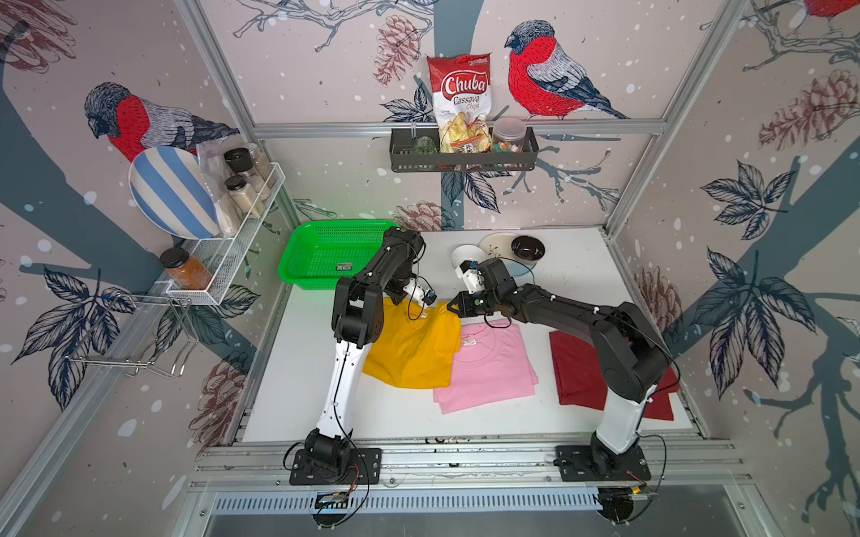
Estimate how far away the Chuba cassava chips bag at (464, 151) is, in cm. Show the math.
Actual size: about 14.6 cm
Edges: (439, 153), (490, 149)
Size in the image = sqrt((490 - 439)^2 + (153 - 149)^2) = 51 px
Focal length: about 330 px
Distance from the camera = focal length * actual size / size in the image = 330 * 14.6 / 51 = 94.5 cm
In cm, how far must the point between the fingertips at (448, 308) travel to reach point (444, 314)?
2.1
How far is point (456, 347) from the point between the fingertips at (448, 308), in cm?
10.9
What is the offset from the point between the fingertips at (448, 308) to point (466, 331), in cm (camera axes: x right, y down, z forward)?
5.6, 7.9, 6.0
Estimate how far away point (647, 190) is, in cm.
108.1
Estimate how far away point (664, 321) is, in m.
1.001
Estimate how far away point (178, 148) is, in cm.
71.2
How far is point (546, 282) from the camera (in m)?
1.089
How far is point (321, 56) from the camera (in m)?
0.819
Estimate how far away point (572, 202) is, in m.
1.229
